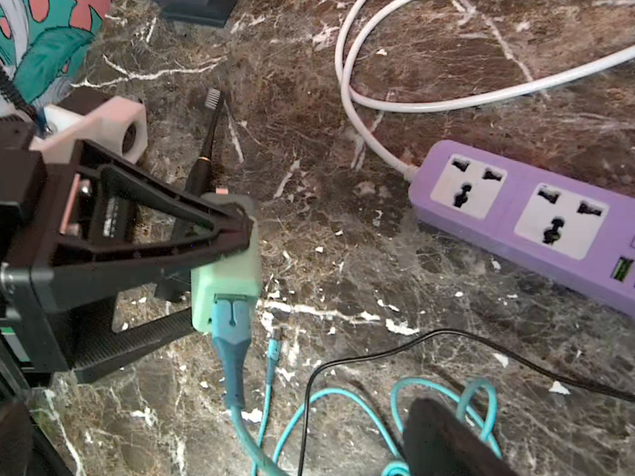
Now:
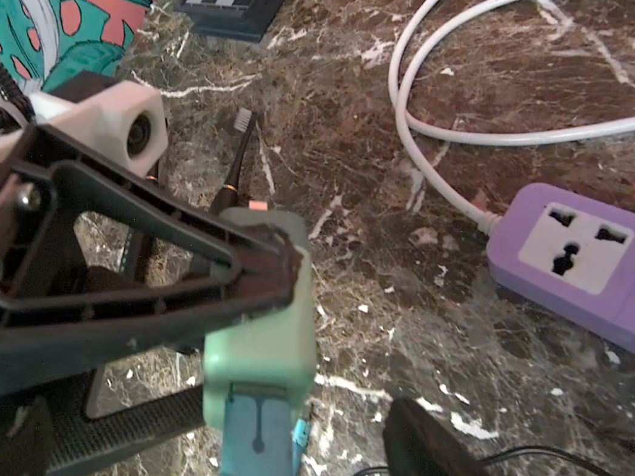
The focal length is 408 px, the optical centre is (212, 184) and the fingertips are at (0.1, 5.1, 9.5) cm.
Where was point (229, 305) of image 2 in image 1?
[215, 248]
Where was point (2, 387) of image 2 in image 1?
[89, 297]
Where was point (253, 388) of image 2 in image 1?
[227, 296]
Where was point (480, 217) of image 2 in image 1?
[405, 169]
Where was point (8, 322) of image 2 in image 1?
[96, 259]
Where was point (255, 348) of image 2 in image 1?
[227, 273]
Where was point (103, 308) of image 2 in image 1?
[145, 251]
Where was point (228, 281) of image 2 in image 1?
[212, 236]
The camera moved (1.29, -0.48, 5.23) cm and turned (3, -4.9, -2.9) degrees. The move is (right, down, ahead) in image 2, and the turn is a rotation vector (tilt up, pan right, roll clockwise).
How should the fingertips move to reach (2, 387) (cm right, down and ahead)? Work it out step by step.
Match in image 1: (89, 297)
Lens distortion: small
Without the rotation = (89, 297) rotated by (-3, 4.9, 2.9) degrees = (119, 312)
Parallax in x = 119 − 2 = 117 px
Pixels from centre = 119 − 212 = -93 px
Depth = (focal length × move right − pixels from centre × move ahead) / parallax = (408 × 1.29 − (-93) × 5.23) / 117 = (526.32 − (-486.39)) / 117 = 1012.71 / 117 = 8.7 cm
Right of the camera ≈ -4.5 cm
Down from the camera ≈ 4.0 cm
Offset = (right, down, depth) − fingertips = (-4.5, 4.0, 8.7) − (0.1, 5.1, 9.5) = (-4.6, -1.1, -0.8) cm
If I closed now, would that point be between the fingertips? maybe
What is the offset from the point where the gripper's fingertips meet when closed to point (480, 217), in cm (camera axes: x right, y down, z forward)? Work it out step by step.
Match in image 1: (405, 169)
Lens distortion: small
Without the rotation = (405, 169) rotated by (-3, 4.9, 2.9) degrees = (450, 201)
Parallax in x = 450 − 480 = -30 px
Pixels from centre = 450 − 212 = 238 px
Depth = (focal length × move right − pixels from centre × move ahead) / parallax = (408 × 1.29 − 238 × 5.23) / (-30) = (526.32 − 1244.74) / (-30) = -718.42 / (-30) = 23.9 cm
Right of the camera = (x − centre x) × depth / focal length = (480 − 212) × 23.9 / 408 = 15.7 cm
Down from the camera = (y − centre y) × depth / focal length = (217 − 184) × 23.9 / 408 = 1.9 cm
Offset = (right, down, depth) − fingertips = (15.7, 1.9, 23.9) − (0.1, 5.1, 9.5) = (15.6, -3.2, 14.4) cm
If I closed now, would that point be between the fingertips? no
